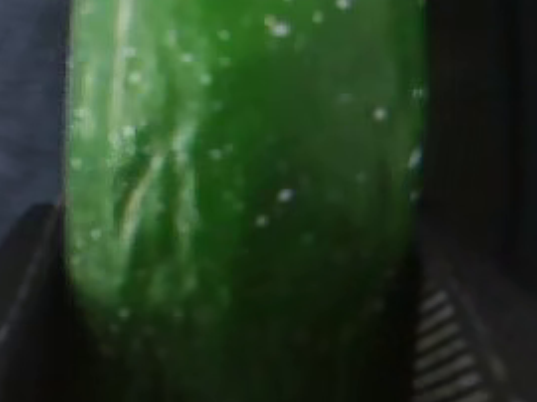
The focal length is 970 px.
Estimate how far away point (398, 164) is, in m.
0.099
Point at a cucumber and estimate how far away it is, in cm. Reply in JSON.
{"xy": [243, 14], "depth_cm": 9.0}
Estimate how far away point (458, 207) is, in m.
0.136
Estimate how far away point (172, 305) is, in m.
0.093
